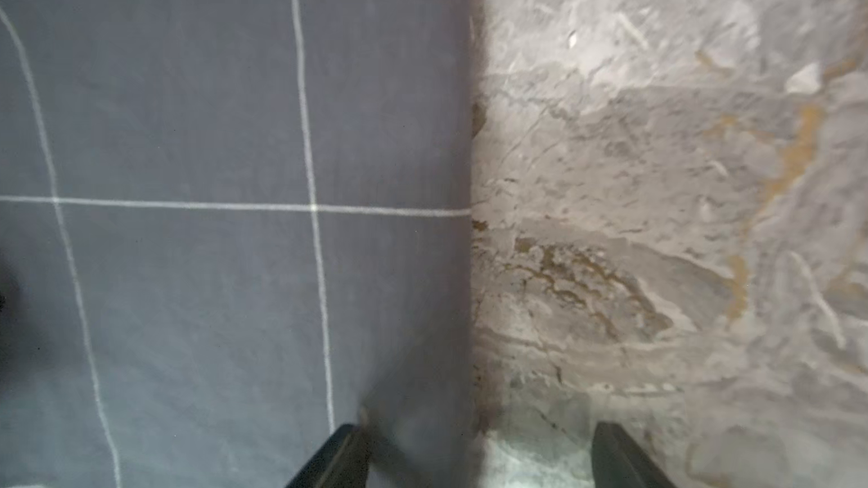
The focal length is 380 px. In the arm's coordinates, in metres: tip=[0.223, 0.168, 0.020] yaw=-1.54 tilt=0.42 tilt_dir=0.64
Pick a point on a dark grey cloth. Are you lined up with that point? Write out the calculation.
Dark grey cloth: pixel (146, 367)
Going straight down, the gripper lands at: (501, 420)
Gap right in the image ≈ -0.104 m
Gap up in the image ≈ 0.010 m
Image right, in the arm's axes = (cos(yaw), sin(yaw)) = (cos(-1.54), sin(-1.54)) = (0.031, -1.000)
Image up, in the arm's axes = (-sin(yaw), cos(yaw)) = (1.000, 0.031)
Move = gap right × image right + gap up × image up = -0.104 × (0.031, -1.000) + 0.010 × (1.000, 0.031) = (0.007, 0.104) m
New position = tip + move = (0.223, 0.168) + (0.007, 0.104) = (0.230, 0.272) m
Distance to move = √(0.007² + 0.104²) = 0.104 m
Lined up (within 0.02 m)? 0.104 ≥ 0.02, so no
